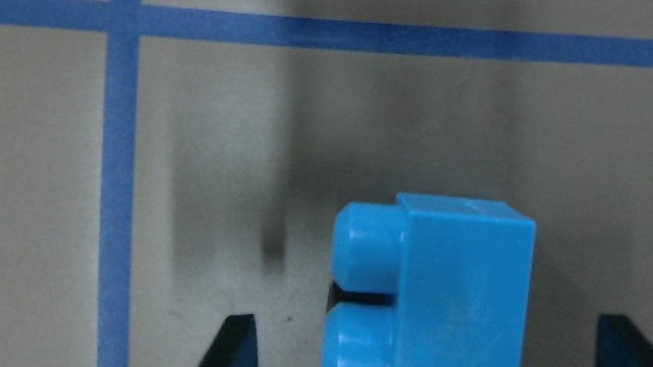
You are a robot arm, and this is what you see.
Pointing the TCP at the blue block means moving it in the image up.
